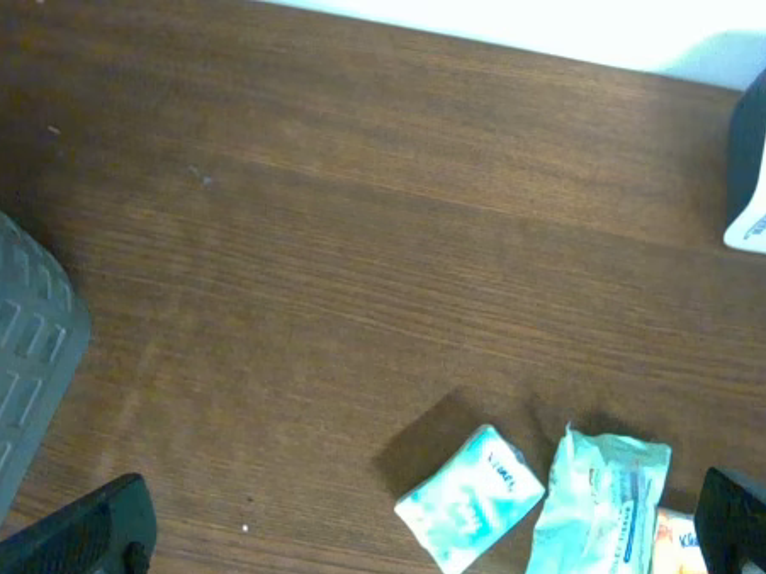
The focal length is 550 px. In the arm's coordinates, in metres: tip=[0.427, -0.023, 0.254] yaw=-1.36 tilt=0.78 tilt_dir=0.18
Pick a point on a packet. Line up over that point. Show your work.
Packet: pixel (471, 501)
Where the gripper would land: (415, 496)
Gap right in the picture ≈ 0.032 m
Gap up in the picture ≈ -0.003 m
Picture right, in the arm's axes = (cos(yaw), sin(yaw)) = (cos(-1.36), sin(-1.36)) = (0.209, -0.978)
Picture up, in the arm's axes = (-sin(yaw), cos(yaw)) = (0.978, 0.209)
Move = gap right × picture right + gap up × picture up = 0.032 × (0.209, -0.978) + (-0.003) × (0.978, 0.209) = (0.004, -0.032) m
Goal = tip + move = (0.427, -0.023) + (0.004, -0.032) = (0.431, -0.055) m
Length of the move = √(0.004² + (-0.032)²) = 0.032 m
Lined up before moving (within 0.02 m)? 0.032 ≥ 0.02, so no
